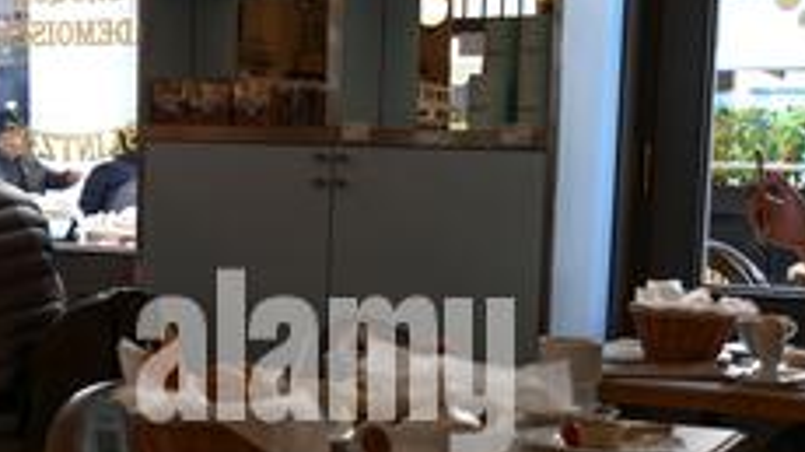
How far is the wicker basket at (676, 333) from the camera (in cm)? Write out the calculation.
Endpoints: (632, 319), (734, 324)
True size ≈ 17.7 cm
Apparent size = sqrt((734 - 632)^2 + (324 - 319)^2) = 102 px
Focal length ≈ 1510 px
Distance = focal length * true size / apparent size = 1510 * 17.7 / 102 = 262.0 cm
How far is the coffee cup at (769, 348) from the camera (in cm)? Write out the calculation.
Endpoints: (771, 314), (771, 377)
True size ≈ 10.5 cm
Apparent size = 377 - 314 = 63 px
Distance = focal length * true size / apparent size = 1510 * 10.5 / 63 = 251.7 cm
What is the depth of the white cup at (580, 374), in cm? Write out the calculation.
Endpoints: (579, 336), (580, 406)
True size ≈ 9.9 cm
Apparent size = sqrt((580 - 579)^2 + (406 - 336)^2) = 70 px
Distance = focal length * true size / apparent size = 1510 * 9.9 / 70 = 213.6 cm
